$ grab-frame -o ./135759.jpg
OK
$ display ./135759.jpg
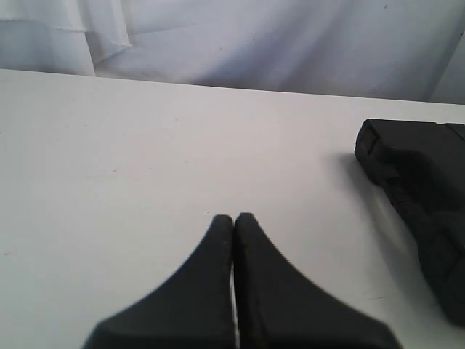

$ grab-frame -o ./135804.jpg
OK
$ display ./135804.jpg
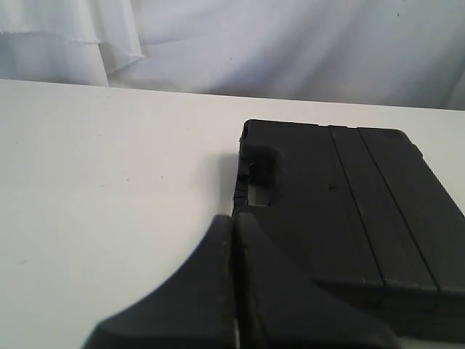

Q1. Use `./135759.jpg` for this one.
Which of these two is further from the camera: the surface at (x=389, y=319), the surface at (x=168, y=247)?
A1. The surface at (x=168, y=247).

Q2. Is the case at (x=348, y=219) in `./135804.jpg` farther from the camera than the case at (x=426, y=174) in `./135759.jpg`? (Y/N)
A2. N.

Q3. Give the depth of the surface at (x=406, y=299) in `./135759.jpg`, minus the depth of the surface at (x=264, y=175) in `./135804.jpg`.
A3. -11.5 cm.

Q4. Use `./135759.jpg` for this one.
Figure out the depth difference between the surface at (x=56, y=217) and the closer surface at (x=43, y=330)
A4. 9.9 cm.

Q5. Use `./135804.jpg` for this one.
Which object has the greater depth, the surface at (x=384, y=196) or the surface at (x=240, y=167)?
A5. The surface at (x=240, y=167).

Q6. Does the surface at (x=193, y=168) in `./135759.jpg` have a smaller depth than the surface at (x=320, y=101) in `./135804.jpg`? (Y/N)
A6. Y.

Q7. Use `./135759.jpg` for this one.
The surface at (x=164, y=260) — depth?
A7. 33.4 cm.

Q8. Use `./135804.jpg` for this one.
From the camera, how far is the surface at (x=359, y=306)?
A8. 26.8 cm.

